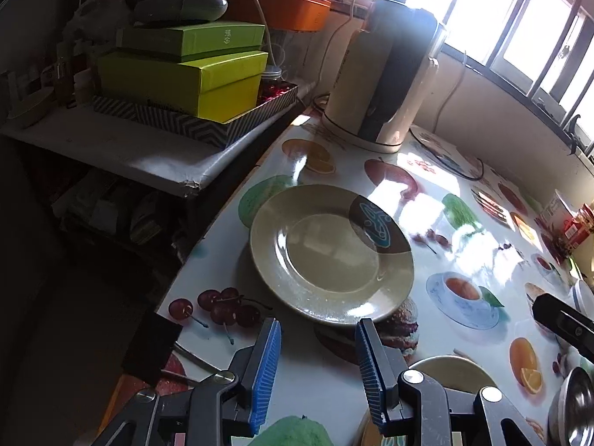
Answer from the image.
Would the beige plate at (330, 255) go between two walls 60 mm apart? no
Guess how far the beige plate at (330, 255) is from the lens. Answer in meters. 0.233 m
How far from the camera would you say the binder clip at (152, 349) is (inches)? 6.0 in
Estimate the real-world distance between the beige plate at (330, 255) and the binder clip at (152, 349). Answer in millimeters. 163 mm
